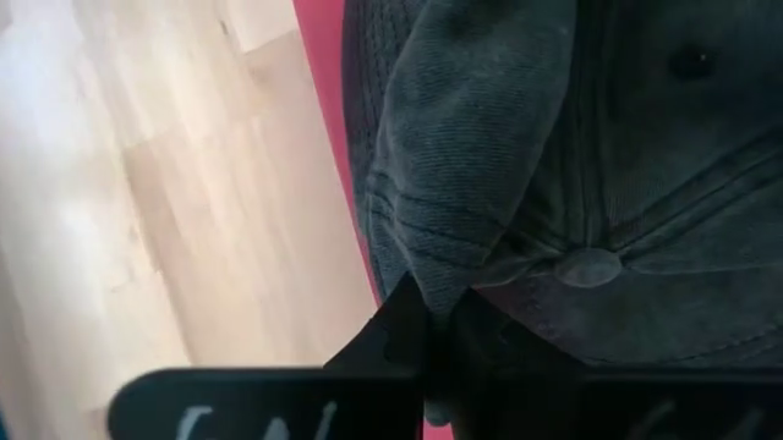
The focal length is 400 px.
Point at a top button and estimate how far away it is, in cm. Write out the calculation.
Position in the image: (589, 265)
Opposite edges: (554, 268), (622, 268)
Size in the image = 622 - 554 = 68 px
True size: about 2.4 cm
Depth = focal length * true size / size in the image = 400 * 2.4 / 68 = 14.1 cm
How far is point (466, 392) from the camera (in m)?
0.073
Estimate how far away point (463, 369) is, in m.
0.074
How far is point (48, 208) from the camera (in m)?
0.247
